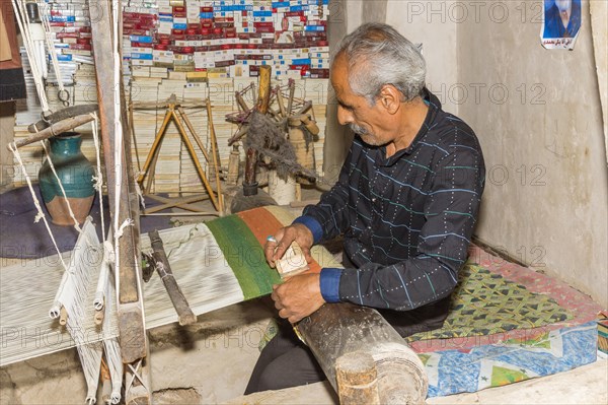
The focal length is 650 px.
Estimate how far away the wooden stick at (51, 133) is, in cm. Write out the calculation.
Edge pixels: (7, 147), (95, 114)
True size ≈ 29.6 cm
Apparent size = √((95 − 7)² + (147 − 114)²) = 94 px
Depth = focal length × true size ÷ apparent size = 650 × 29.6 ÷ 94 = 204.7 cm
